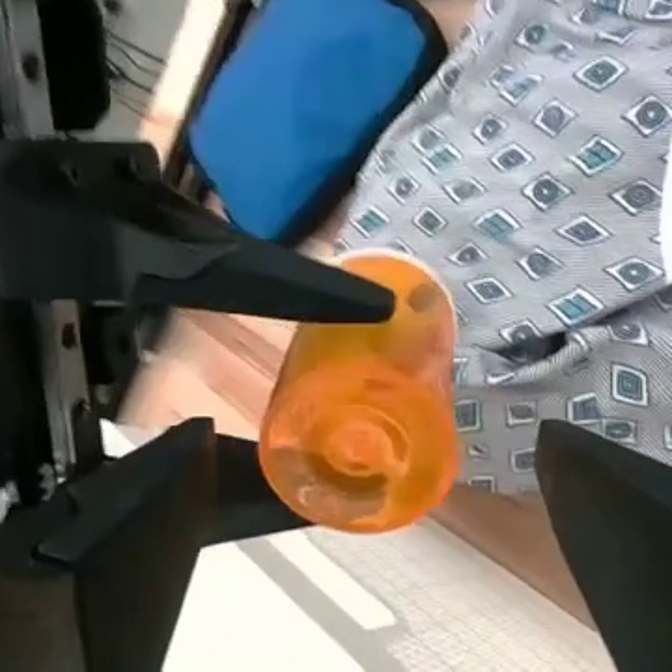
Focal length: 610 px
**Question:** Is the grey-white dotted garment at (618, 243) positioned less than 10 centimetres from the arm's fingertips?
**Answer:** no

